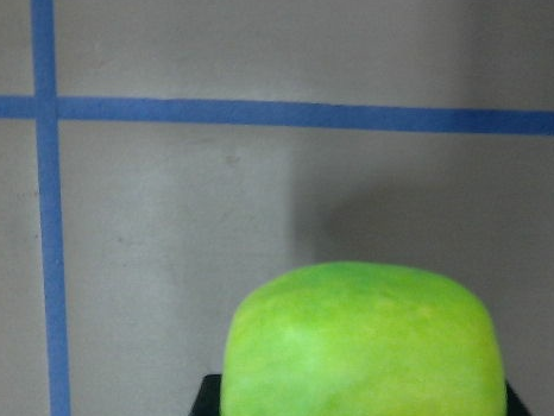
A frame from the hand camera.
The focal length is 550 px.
### Please verify whether the lens is less than 20 centimeters from the surface at (19, 41).
nope

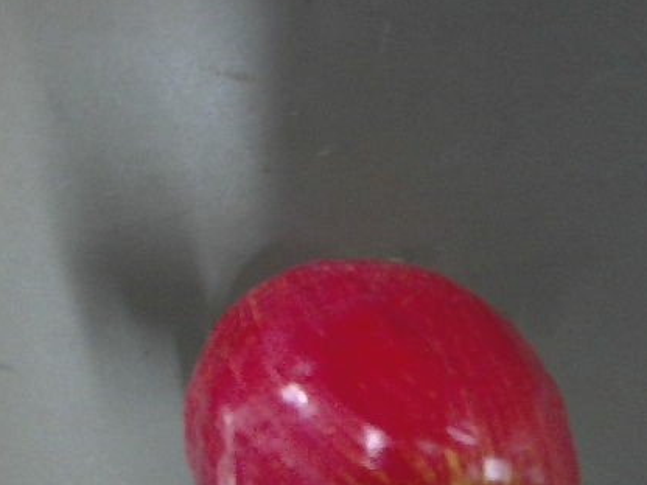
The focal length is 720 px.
### Please verify whether the lens is less than 30 centimeters from the surface at (568, 52).
yep

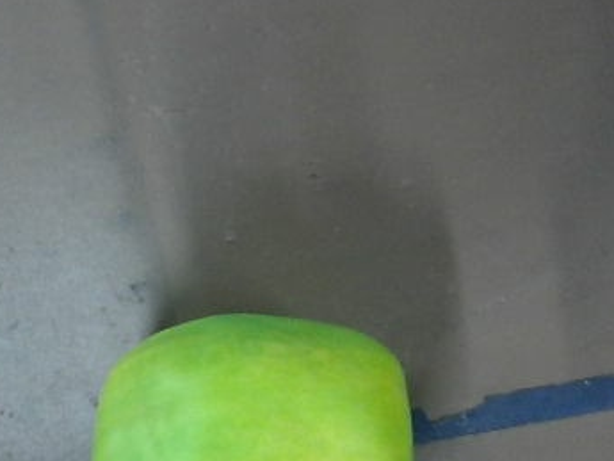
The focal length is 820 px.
### Please verify whether the lens is less than 10 centimeters from the surface at (250, 367).
nope

